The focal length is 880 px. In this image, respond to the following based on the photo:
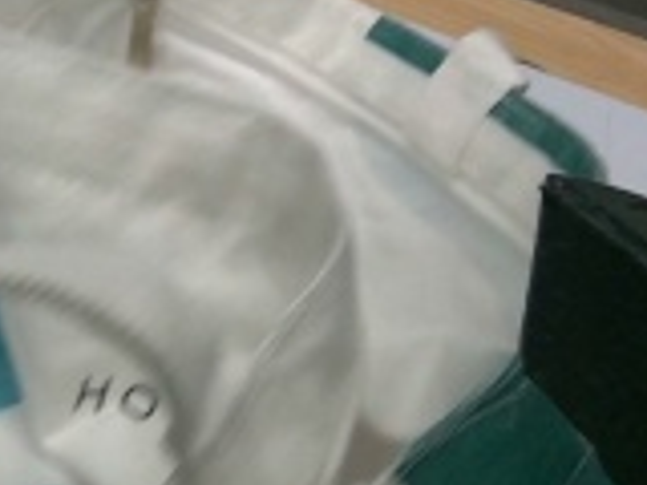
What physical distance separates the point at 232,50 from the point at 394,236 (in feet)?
0.283

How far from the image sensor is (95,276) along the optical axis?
0.199 metres

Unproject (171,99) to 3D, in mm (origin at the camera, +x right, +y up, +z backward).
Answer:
(-34, 32, -195)

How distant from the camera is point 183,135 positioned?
0.648 ft

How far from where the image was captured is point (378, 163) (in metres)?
0.256

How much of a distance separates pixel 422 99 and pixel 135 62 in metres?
0.093

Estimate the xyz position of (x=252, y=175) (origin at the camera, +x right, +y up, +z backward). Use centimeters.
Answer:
(-1.7, 1.5, -20.1)

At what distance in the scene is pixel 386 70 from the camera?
26.6 centimetres

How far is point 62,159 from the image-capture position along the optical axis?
19.6 centimetres

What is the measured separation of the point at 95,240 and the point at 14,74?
43 millimetres

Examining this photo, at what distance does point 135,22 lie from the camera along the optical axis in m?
0.279

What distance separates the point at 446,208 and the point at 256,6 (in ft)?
0.306

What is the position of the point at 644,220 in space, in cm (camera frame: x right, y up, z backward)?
(3.1, 0.2, -9.3)

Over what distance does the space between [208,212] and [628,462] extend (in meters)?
0.129

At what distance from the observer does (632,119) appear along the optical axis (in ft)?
1.446

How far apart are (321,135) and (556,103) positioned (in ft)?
0.697

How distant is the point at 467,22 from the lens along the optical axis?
20.41 inches

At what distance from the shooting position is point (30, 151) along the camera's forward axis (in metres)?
0.194
